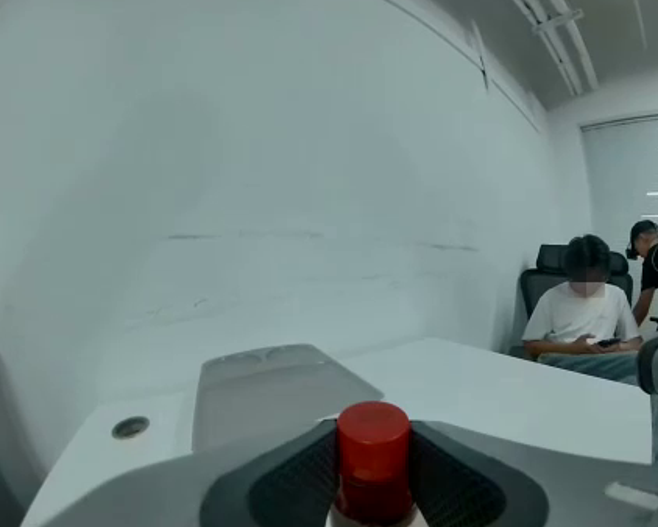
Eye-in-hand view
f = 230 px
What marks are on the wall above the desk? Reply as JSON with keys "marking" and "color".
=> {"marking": "scuffs and streaks", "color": "grey"}
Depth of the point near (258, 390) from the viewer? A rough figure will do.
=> roughly 10in
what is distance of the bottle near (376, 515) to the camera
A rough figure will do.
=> roughly 3in
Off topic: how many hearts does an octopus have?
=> An octopus has three hearts.
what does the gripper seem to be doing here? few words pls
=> Grasping a red cylindrical object
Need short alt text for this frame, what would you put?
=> Gripper holding a red-topped object at a white desk
